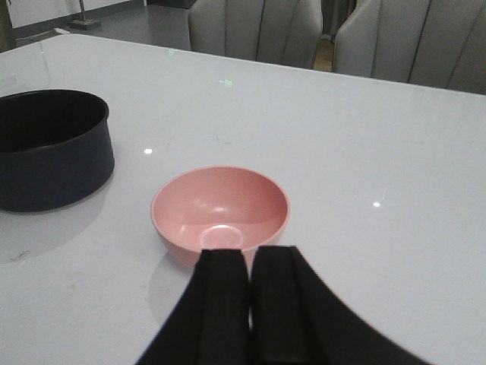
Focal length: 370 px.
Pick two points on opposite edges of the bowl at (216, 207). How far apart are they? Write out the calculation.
Real span ~ 12.9 cm
Edges: (152, 218), (288, 214)
Span in pixels = sqrt((288 - 152)**2 + (218 - 214)**2) = 136 px
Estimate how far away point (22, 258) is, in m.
0.382
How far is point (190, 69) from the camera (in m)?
0.852
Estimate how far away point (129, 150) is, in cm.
55.2
